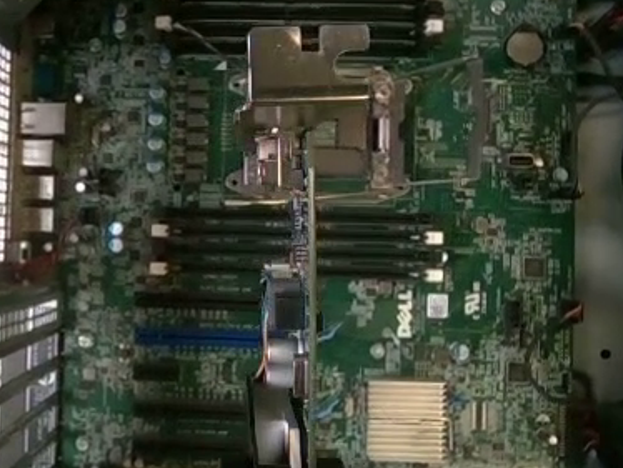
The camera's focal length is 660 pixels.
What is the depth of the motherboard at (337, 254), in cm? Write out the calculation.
True size ≈ 29.2 cm
Edges: (51, 251), (572, 257)
Apparent size = √((572 - 51)² + (257 - 251)²) = 521 px
Distance = focal length × true size / apparent size = 660 × 29.2 / 521 = 37.0 cm
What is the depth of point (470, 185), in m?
0.37
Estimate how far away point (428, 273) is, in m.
0.36
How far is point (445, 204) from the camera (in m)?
0.37
